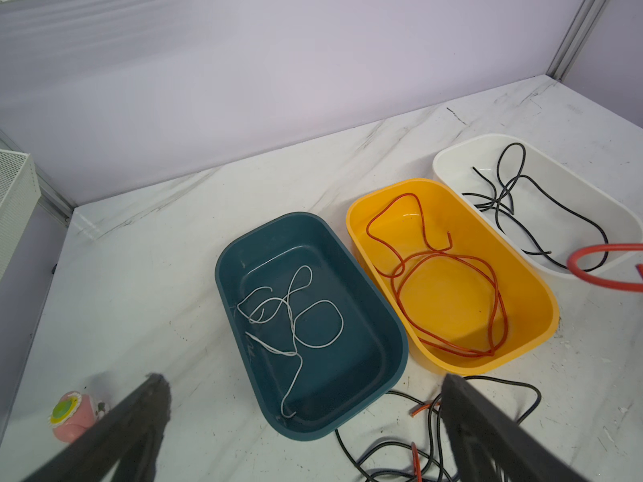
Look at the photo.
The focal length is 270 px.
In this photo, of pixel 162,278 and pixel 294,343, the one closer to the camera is pixel 294,343.
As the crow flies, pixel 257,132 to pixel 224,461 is 53 centimeters.
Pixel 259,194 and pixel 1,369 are 43 centimeters apart.
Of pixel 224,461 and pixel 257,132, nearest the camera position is pixel 224,461.
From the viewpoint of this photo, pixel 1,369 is 35 centimeters away.
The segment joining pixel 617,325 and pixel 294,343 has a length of 39 centimeters.
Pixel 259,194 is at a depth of 51 centimeters.
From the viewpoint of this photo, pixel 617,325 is 35 centimeters away.
